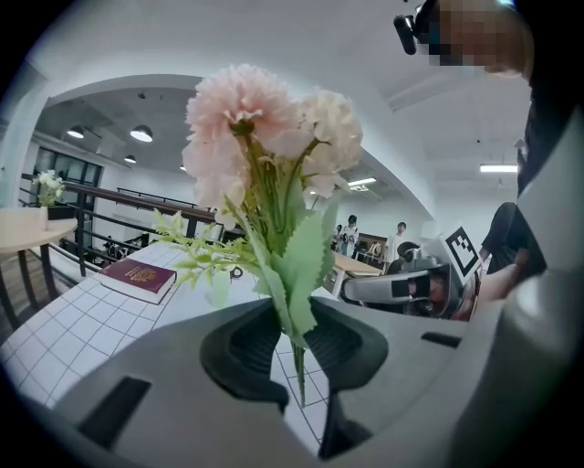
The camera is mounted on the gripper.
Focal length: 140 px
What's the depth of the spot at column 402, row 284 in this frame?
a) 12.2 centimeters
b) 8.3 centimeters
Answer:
a
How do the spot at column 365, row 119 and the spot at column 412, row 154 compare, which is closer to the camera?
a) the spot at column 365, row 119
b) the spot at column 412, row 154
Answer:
a
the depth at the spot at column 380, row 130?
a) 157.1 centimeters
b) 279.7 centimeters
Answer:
a
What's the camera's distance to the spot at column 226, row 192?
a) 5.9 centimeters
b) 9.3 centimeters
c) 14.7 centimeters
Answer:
b
